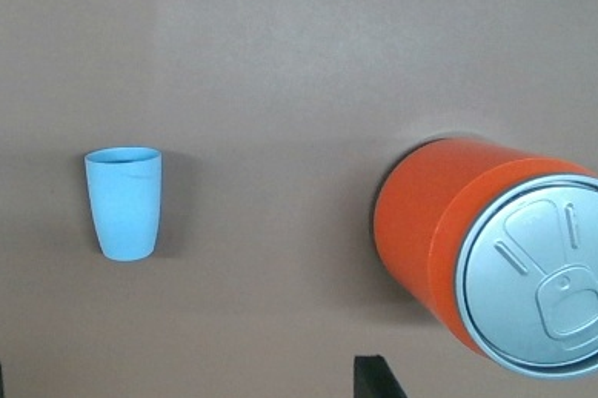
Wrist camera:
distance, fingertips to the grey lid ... 16.1 inches
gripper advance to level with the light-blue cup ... 16.5 inches
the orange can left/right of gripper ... right
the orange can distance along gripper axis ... 11.4 inches
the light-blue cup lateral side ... left
